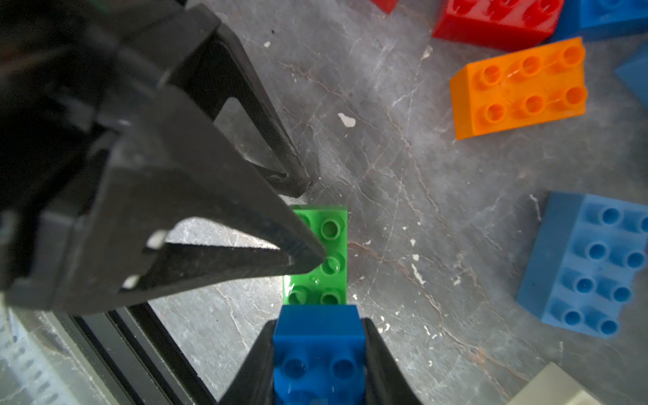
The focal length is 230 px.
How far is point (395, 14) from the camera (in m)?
0.13
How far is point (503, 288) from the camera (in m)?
0.14
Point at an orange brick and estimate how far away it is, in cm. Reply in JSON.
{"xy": [520, 89], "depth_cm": 10.6}
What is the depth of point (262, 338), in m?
0.08
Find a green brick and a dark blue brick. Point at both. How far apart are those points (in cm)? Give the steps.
Green brick: pixel (320, 286), depth ≈ 10.4 cm
Dark blue brick: pixel (318, 339), depth ≈ 7.7 cm
Difference in the image plane ≈ 0.8 cm
Depth difference = 10.4 - 7.7 = 2.7 cm
Straight-line distance = √(difference in the image plane² + depth difference²) = √(0.8² + 2.7²) = 2.8 cm
